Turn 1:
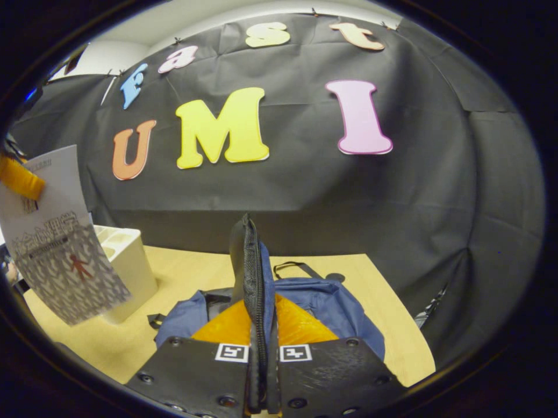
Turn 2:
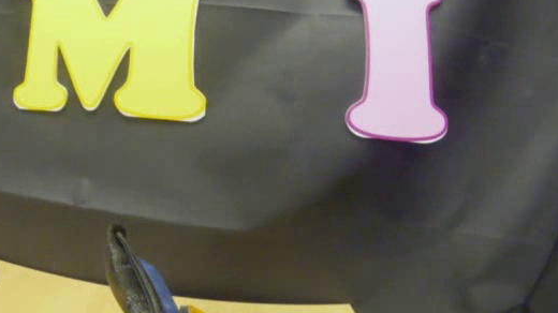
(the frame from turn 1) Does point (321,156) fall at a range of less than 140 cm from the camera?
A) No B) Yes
B)
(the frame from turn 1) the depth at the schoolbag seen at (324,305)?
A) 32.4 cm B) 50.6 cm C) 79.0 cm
A)
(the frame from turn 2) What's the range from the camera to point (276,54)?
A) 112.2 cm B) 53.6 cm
B)
